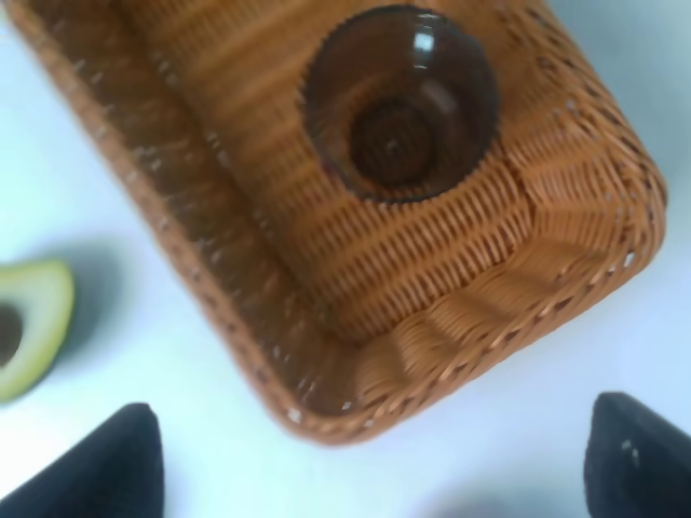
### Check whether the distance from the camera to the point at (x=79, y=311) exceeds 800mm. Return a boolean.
False

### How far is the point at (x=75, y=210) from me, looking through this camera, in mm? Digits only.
362

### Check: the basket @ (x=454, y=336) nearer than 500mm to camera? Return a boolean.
True

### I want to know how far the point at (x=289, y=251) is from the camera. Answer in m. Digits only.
0.340

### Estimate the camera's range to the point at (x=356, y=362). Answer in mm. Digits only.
329

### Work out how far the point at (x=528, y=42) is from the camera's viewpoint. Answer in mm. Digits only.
285

